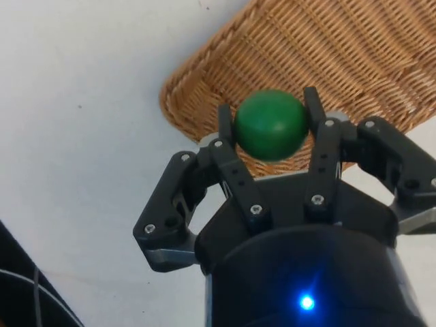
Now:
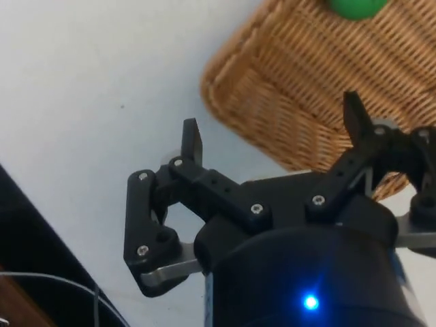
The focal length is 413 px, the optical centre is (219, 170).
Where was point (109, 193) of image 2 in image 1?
[60, 186]
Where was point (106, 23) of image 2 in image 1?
[70, 30]
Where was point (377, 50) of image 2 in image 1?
[305, 71]
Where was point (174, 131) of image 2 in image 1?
[127, 130]
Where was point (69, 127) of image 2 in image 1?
[25, 123]
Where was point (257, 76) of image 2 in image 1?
[206, 87]
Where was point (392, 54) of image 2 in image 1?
[316, 76]
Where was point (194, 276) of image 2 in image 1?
[139, 264]
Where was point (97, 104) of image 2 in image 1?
[55, 102]
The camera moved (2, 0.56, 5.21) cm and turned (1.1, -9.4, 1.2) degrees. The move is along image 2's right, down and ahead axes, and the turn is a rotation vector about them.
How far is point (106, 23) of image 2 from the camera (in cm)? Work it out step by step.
Match in image 1: (70, 30)
Lens distortion: small
Corrected for the turn = (70, 30) rotated by (-1.1, 9.4, -1.2) degrees = (141, 47)
Shift in x = 141 - 106 = 35 px
Pixels from centre = 141 - 219 = -78 px
Depth = (focal length * move right - pixels from centre * move ahead) / shift = (413 * 2 - (-78) * 5.21) / 35 = (826 - (-406.38)) / 35 = 1232.38 / 35 = 35.2 cm
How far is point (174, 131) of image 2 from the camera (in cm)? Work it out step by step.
Match in image 1: (127, 130)
Lens distortion: small
Corrected for the turn = (127, 130) rotated by (-1.1, 9.4, -1.2) degrees = (196, 140)
Shift in x = 196 - 174 = 22 px
Pixels from centre = 196 - 219 = -23 px
Depth = (focal length * move right - pixels from centre * move ahead) / shift = (413 * 2 - (-23) * 5.21) / 22 = (826 - (-119.83)) / 22 = 945.83 / 22 = 43.0 cm
